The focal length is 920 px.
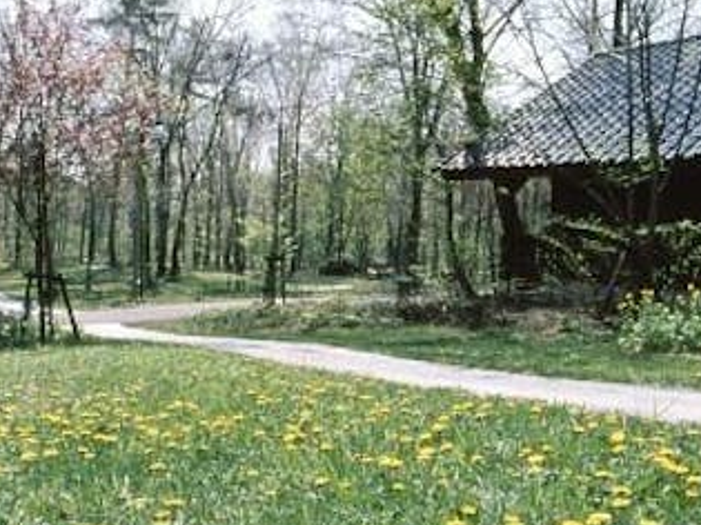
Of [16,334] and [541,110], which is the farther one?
[541,110]

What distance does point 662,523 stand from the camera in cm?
407

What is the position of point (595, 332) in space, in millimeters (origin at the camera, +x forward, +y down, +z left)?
(13535, 949, -3430)

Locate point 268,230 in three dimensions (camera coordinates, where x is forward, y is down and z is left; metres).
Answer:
(25.87, -0.93, 2.33)

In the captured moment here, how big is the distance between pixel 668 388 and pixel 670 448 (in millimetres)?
3756

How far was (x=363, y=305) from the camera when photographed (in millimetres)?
18912

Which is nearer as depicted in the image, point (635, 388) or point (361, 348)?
point (635, 388)

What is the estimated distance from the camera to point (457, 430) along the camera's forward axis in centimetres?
615

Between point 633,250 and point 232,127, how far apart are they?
129 ft

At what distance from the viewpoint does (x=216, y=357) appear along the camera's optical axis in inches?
478

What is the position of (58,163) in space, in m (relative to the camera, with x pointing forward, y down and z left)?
(16.97, -1.86, 5.50)

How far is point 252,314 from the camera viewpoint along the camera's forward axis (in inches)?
745

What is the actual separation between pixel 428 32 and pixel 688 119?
5.59 meters

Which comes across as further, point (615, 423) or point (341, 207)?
point (341, 207)

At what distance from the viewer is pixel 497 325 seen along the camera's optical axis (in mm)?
15050

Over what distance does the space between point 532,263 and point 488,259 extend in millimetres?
26371

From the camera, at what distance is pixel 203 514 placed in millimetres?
4226

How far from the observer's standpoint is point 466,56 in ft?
58.1

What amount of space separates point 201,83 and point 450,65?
25.6 metres

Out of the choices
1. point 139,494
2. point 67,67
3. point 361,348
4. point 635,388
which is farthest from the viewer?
point 67,67

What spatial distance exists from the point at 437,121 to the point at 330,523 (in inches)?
667

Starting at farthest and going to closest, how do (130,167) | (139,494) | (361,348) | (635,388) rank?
(130,167)
(361,348)
(635,388)
(139,494)

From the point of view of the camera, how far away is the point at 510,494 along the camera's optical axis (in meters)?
4.45
